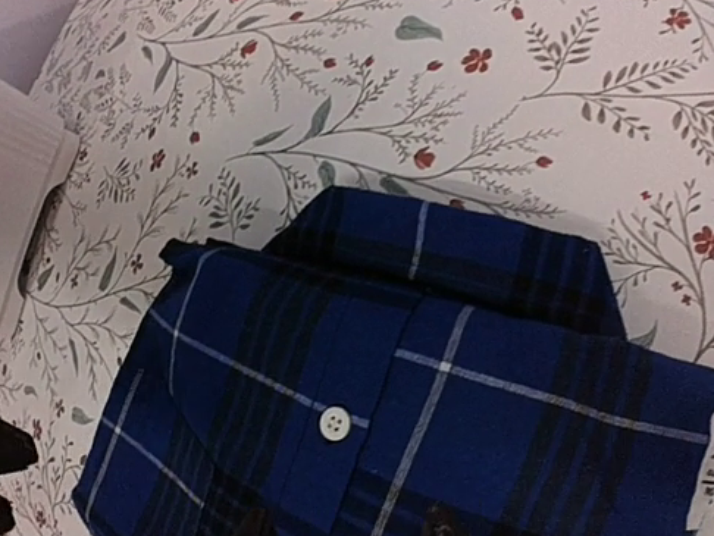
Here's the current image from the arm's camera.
gripper close to the plaid cloth located at (463, 331): should it move right or left to back off? Format: JSON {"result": "left"}
Which side of the image would the plaid cloth located at (463, 331) move toward on its way to the white button, the left or the right? Format: JSON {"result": "left"}
Direction in the image for moving the white button to the plaid cloth located at (463, 331)? Answer up or down. Format: JSON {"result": "up"}
